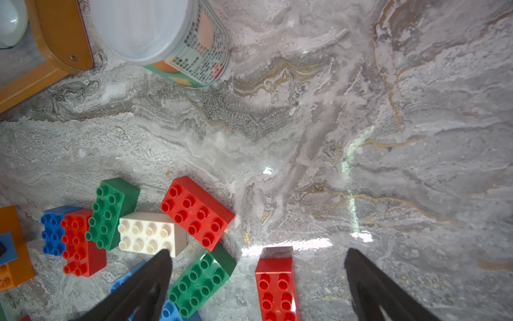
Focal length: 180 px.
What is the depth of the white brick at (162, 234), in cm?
17.5
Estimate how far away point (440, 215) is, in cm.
13.8
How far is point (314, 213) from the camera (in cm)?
15.9
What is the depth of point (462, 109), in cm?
13.1
